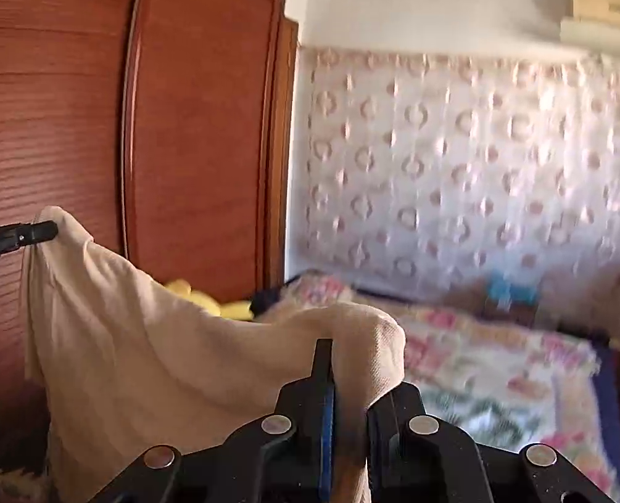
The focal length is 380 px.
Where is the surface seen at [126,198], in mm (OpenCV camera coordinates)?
(-595, -169, 1133)

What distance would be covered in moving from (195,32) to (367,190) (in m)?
1.550

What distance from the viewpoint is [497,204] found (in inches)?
79.72

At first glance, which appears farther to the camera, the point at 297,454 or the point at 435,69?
the point at 435,69

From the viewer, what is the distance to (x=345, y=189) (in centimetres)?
253.0

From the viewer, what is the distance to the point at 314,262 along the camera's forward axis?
2.756 meters

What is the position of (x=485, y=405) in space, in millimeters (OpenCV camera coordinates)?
(513, 459, 986)

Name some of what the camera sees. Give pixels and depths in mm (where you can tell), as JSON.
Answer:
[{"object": "red-brown wardrobe", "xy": [61, 131], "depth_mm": 898}, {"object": "beige garment", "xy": [135, 341]}]

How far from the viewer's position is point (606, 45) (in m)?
1.378

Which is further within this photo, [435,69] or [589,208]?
[435,69]

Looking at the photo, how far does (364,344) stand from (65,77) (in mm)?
1170

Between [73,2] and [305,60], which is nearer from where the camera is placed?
[73,2]

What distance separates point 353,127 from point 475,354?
1.669m

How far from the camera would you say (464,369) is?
1.203m

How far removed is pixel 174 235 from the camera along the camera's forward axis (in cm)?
133.7

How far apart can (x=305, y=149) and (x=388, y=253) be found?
3.067ft

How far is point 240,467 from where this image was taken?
0.209 ft

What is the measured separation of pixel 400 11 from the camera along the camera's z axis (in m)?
2.097
